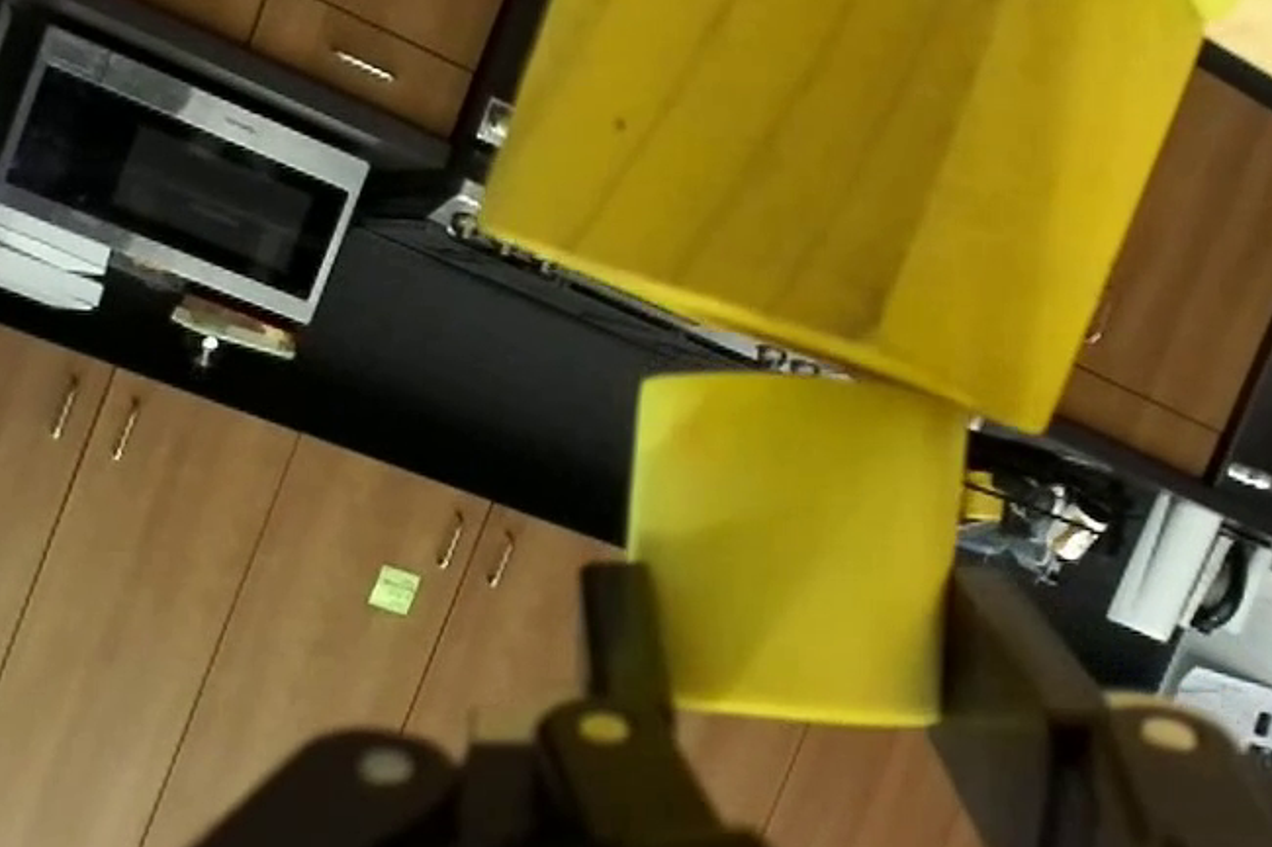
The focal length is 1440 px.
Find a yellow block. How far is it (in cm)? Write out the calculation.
Position in the image: (795, 468)
Opposite edges: (776, 716), (806, 378)
Apparent span = √((806 − 776)² + (716 − 378)²) = 339 px
Actual span ≈ 3.7 cm
Distance from the camera = focal length × actual span ÷ apparent span = 1440 × 3.7 ÷ 339 = 15.7 cm
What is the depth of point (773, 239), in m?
0.139
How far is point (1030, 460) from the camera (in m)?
2.807
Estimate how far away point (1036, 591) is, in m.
2.902
